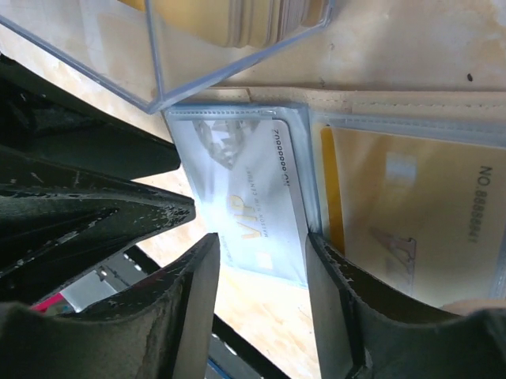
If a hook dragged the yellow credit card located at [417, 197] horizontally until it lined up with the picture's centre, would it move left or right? left
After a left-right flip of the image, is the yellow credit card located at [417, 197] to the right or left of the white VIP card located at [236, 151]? left
